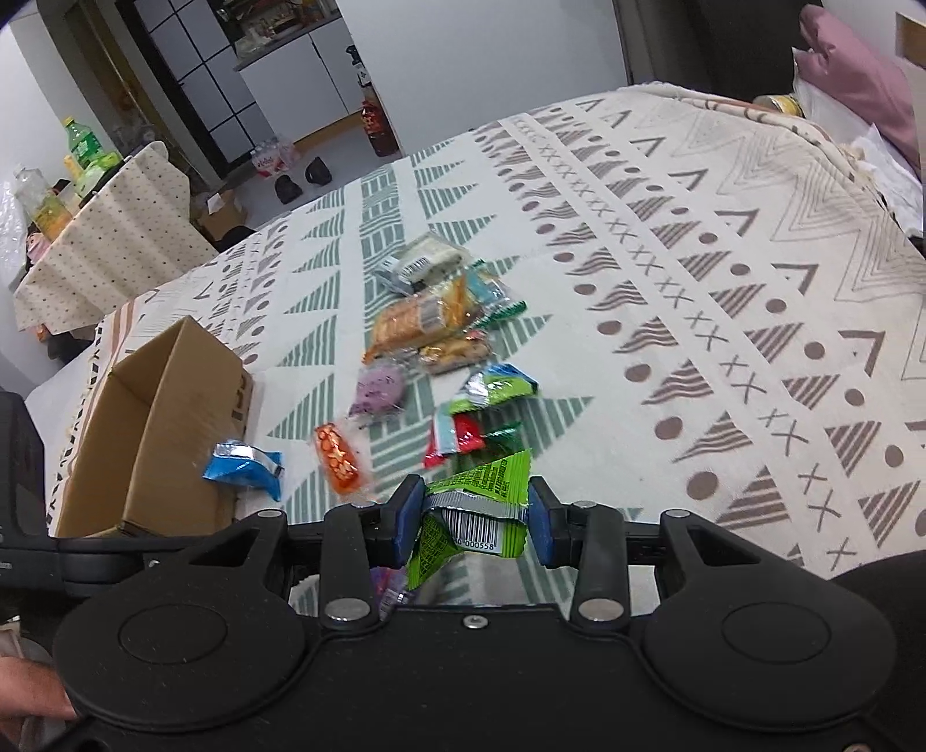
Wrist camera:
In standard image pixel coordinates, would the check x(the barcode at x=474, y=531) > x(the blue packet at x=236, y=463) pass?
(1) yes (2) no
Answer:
(1) yes
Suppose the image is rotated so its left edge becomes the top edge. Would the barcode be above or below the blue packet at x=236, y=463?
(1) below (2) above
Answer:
(1) below
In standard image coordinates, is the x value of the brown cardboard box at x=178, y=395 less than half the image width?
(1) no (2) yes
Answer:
(2) yes
